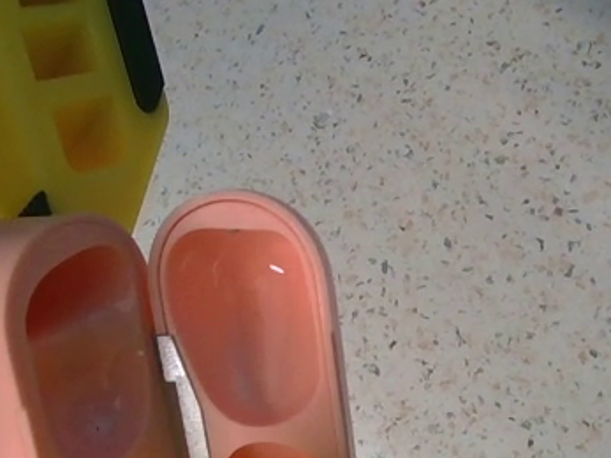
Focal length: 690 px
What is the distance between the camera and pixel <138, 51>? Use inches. 4.5 inches
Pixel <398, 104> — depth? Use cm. 27.5 centimeters
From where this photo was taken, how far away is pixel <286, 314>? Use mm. 83 millimeters
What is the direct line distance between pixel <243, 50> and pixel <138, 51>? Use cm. 22.4 centimeters
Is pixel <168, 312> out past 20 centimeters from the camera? no
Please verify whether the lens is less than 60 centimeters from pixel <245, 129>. yes
